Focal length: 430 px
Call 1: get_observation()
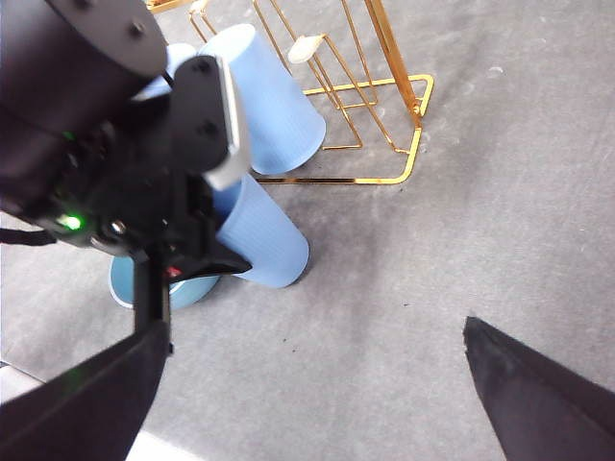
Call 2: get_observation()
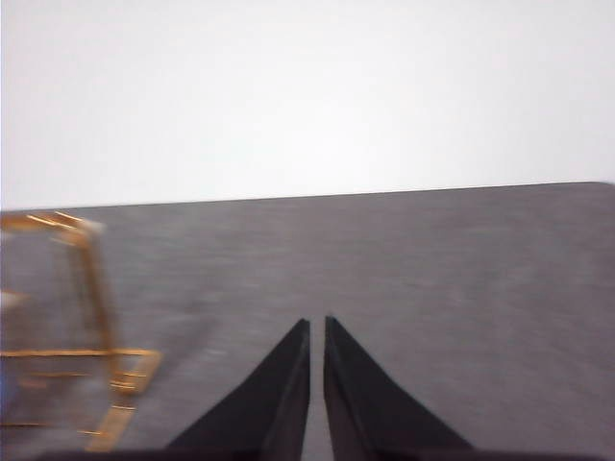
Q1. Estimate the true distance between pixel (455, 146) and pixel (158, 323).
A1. ~55.4 centimetres

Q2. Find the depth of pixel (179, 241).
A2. ~63.7 centimetres

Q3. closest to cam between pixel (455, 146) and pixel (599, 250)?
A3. pixel (599, 250)

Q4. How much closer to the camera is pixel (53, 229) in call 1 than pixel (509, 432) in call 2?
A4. 10.9 centimetres

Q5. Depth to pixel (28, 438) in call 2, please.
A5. ~33.9 centimetres

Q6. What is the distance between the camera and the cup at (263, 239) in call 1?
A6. ~30.9 centimetres

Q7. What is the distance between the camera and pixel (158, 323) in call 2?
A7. ~46.4 centimetres

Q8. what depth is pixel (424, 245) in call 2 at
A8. ~57.9 centimetres

